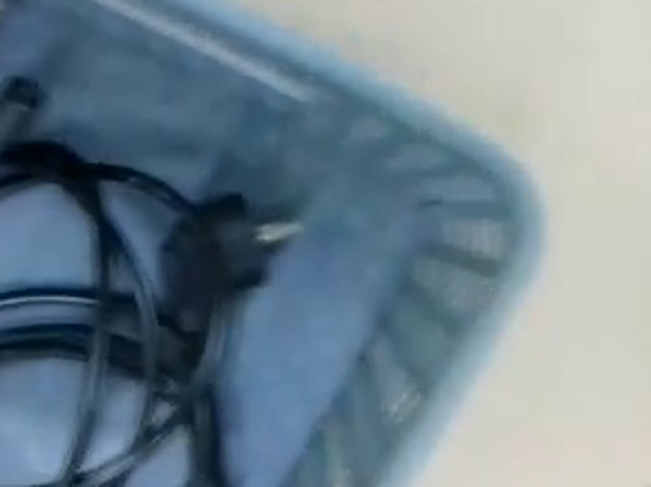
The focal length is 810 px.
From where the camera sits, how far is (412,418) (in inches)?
8.42

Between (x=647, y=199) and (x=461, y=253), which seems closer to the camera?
(x=461, y=253)

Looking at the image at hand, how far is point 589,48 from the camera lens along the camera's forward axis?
324mm

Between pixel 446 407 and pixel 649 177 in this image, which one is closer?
pixel 446 407

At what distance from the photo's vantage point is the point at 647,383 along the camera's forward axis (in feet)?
1.089

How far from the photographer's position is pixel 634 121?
0.326 m

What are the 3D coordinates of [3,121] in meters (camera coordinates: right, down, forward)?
(-0.119, -0.047, 0.284)

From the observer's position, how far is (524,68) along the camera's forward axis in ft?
1.065

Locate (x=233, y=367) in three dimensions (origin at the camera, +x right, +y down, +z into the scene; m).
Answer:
(-0.037, 0.050, 0.325)

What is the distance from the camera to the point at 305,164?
1.050ft

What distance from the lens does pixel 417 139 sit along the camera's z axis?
8.46 inches

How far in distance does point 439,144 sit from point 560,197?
0.449ft

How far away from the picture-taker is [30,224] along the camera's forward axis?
1.050 ft

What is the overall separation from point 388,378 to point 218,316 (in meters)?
0.072

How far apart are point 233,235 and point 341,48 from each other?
9.2 centimetres

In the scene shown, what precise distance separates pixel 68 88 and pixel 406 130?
16.6 cm

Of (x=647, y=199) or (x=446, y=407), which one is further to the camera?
(x=647, y=199)
